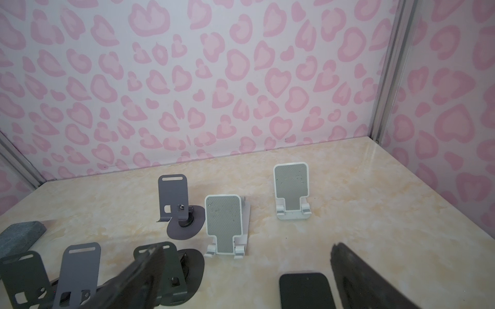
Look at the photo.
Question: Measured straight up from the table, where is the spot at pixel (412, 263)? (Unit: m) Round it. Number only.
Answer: 0.00

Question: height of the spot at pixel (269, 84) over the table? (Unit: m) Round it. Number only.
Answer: 0.18

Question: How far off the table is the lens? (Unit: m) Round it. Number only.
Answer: 0.30

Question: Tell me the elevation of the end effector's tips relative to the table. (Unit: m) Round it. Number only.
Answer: 0.21

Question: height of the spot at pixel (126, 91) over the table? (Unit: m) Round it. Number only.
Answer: 0.22

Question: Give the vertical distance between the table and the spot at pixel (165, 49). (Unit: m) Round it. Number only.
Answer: 0.30

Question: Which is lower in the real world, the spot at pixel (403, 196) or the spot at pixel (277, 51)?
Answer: spot at pixel (403, 196)

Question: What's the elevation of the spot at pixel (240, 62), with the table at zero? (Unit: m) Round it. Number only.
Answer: 0.24

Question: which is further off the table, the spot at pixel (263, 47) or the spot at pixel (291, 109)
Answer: spot at pixel (263, 47)

